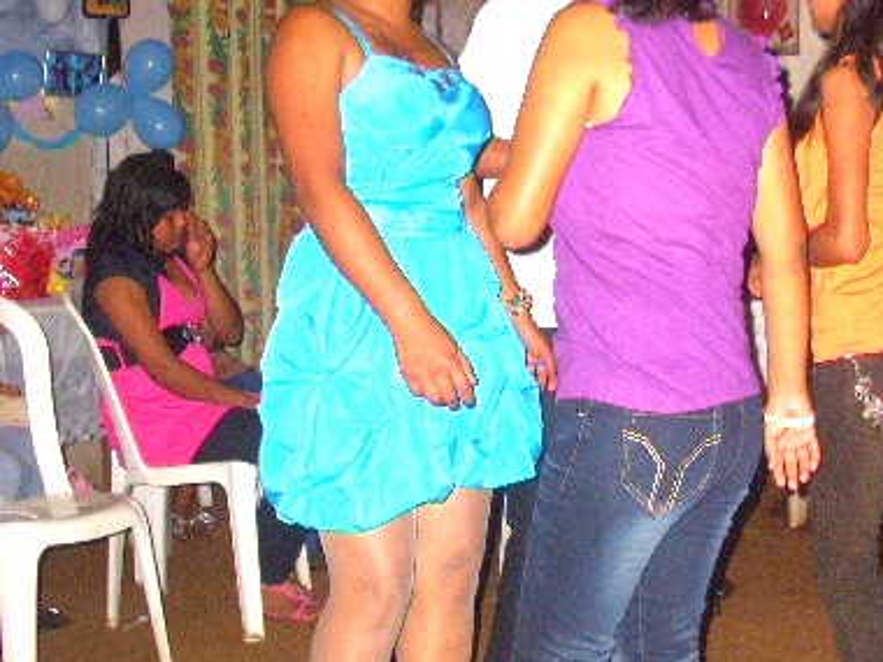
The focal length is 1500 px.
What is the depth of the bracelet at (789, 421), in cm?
201.0
